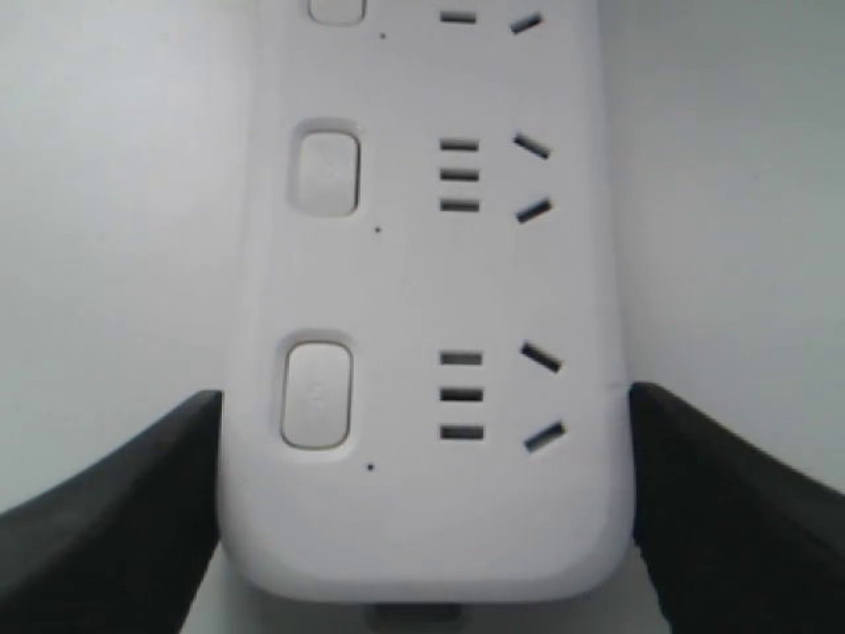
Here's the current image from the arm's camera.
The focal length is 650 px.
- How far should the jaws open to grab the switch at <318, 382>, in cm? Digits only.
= 1
